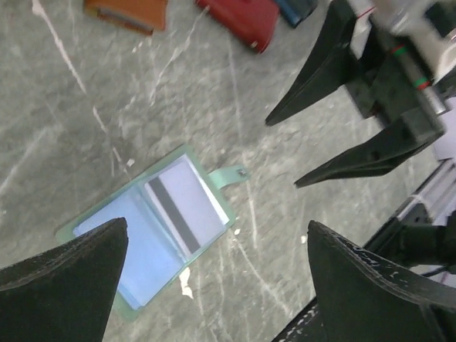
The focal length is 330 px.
After spinning the image a full circle, would the brown wallet near <136, 15> lie right or left of centre? Answer in JSON. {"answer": "left"}
From the camera's view, is it untrue that the red wallet near <248, 15> is not to the right of the brown wallet near <136, 15>? Answer in JSON. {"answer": "yes"}
